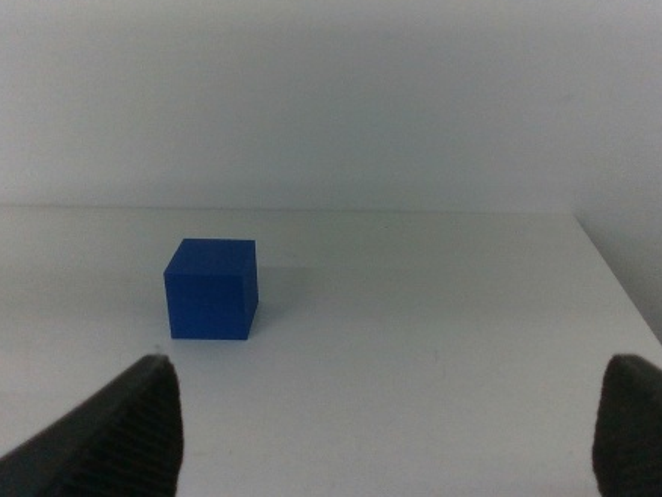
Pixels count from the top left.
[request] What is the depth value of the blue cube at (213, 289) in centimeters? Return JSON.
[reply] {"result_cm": 43.7}
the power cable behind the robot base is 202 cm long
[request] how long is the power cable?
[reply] the power cable is 202 cm long.
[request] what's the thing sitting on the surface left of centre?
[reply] a blue cube
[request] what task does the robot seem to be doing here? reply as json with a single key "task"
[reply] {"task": "reaching to pick up a block"}
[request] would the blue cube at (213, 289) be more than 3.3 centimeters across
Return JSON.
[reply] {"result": true}
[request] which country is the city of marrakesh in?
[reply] morocco
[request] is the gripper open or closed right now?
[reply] the gripper is open.
